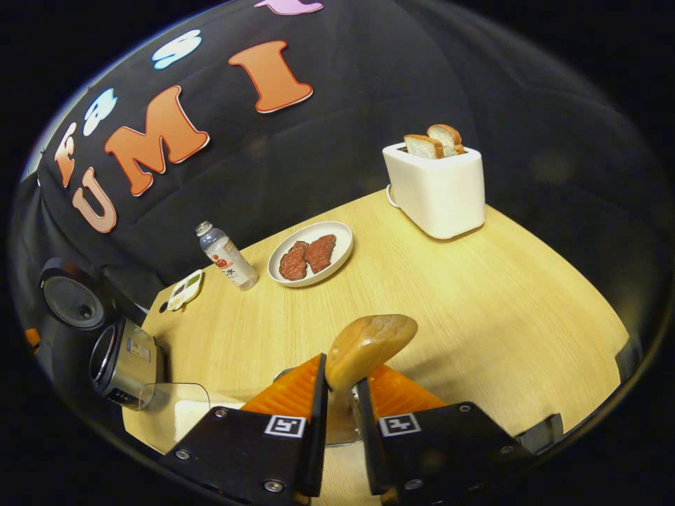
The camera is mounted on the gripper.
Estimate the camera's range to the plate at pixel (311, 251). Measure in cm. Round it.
The depth is 52 cm.
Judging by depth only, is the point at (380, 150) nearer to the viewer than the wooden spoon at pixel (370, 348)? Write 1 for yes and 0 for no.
0
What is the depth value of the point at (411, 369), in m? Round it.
Approximately 0.24 m.
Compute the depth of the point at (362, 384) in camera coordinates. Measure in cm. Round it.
Approximately 10 cm.
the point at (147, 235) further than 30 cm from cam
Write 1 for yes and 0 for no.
1
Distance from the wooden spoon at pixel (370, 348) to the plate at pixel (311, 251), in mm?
Around 440 mm.
